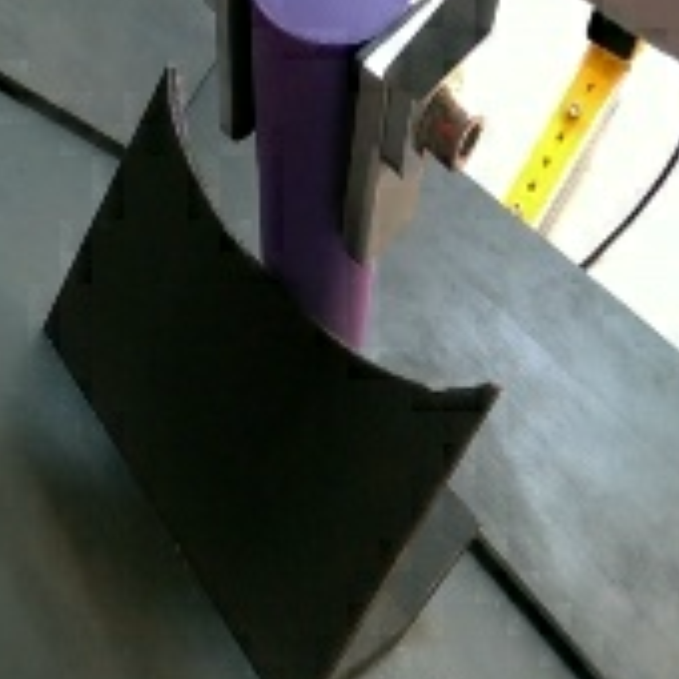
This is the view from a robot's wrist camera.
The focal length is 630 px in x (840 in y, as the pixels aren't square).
Need to know if the point at (461, 577) is further from the camera than the point at (581, 449).
nope

Tell me the distance between the camera and the point at (33, 545). Answer in meters.
0.126 metres

Please estimate how far the point at (665, 521) lies from the point at (461, 577). Answer in meters.
0.139 metres

